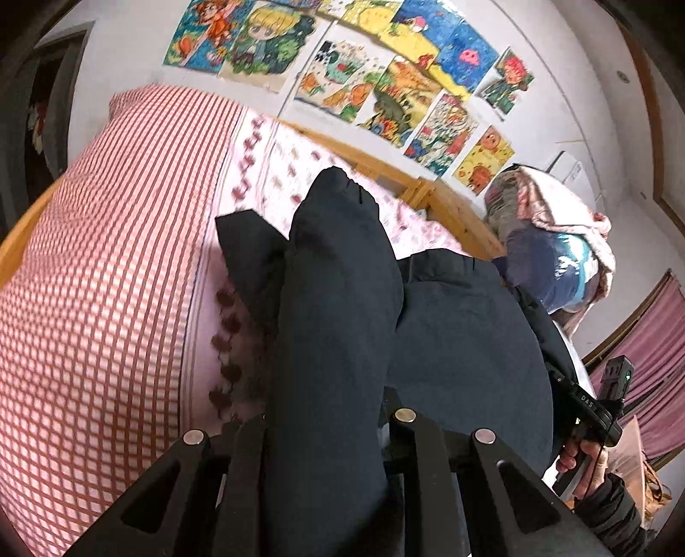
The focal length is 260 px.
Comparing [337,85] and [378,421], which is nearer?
[378,421]

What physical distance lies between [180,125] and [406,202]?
109.3cm

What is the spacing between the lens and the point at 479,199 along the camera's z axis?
1293mm

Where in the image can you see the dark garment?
(338, 300)

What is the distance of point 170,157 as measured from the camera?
0.224m

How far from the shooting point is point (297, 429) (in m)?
0.072

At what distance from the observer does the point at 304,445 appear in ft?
0.225

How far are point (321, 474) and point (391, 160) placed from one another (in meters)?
1.215

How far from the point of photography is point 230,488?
0.170 ft

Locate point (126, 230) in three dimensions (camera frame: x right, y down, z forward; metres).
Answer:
(-0.174, -0.055, 0.162)

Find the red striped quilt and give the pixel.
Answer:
(107,257)

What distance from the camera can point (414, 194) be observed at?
1.131 m

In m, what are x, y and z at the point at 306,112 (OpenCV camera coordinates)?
(-0.119, -0.705, 0.829)

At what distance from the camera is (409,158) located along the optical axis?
1.057 metres

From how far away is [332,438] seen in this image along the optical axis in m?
0.072

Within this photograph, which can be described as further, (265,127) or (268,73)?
(268,73)

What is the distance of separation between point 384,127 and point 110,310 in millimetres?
1126

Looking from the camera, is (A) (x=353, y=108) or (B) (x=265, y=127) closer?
(B) (x=265, y=127)

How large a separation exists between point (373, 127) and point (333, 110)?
0.601 ft
